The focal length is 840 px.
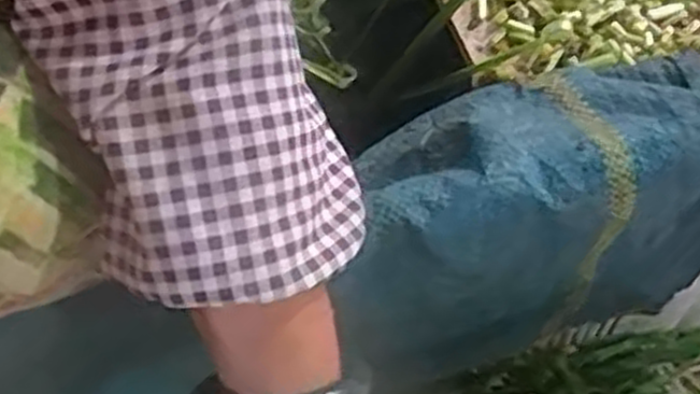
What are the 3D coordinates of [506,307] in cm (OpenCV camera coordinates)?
(9.4, 6.4, 50.5)

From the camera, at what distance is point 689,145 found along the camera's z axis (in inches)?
15.62

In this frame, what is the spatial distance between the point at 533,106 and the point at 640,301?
237mm

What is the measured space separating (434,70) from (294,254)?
9.36 inches

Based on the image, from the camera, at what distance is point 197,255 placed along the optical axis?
0.295 m

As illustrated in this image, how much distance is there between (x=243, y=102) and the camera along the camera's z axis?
29.8 centimetres

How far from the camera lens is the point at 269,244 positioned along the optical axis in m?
0.302

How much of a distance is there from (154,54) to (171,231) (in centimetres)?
6.2

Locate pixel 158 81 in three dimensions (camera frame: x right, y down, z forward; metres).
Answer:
(-0.067, -0.041, 0.292)

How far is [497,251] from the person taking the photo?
404 mm

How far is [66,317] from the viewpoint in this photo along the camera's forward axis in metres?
0.380

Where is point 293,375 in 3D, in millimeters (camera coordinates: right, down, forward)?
(-21, 66, 323)

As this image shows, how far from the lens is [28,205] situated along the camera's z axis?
301 millimetres

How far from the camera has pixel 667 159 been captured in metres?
0.395

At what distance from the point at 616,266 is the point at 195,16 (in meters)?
0.315

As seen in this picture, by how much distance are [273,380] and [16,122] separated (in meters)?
0.132

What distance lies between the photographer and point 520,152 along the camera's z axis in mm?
392

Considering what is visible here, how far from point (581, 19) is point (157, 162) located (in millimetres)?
290
